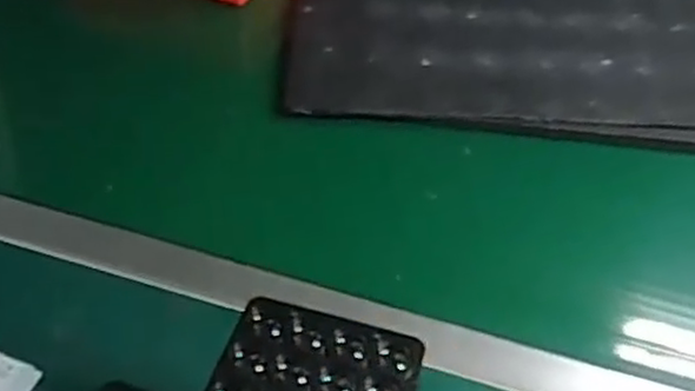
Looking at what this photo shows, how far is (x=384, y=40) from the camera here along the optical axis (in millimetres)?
841

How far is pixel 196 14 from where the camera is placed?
95.9cm

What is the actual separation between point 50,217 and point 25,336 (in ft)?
0.33

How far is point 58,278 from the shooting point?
0.66m

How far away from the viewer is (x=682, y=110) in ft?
2.61

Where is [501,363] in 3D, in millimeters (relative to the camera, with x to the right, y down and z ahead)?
(119, 128, 617)

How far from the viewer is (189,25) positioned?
972 mm

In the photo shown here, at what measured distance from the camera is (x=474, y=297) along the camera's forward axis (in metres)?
0.73

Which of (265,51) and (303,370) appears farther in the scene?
(265,51)

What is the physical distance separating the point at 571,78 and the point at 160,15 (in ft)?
1.66

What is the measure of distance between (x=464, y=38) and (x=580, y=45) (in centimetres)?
12.9

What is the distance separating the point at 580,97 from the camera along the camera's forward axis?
808mm

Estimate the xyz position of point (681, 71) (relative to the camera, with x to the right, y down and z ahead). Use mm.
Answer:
(357, -133, 832)

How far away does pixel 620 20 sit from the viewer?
89.9 cm

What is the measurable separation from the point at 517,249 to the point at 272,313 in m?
0.38

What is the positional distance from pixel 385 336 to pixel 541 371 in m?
0.23

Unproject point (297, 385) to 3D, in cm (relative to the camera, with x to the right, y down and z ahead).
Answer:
(-2.5, 9.7, 41.6)

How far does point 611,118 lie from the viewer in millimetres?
787

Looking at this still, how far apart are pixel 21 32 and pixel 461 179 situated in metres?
0.65
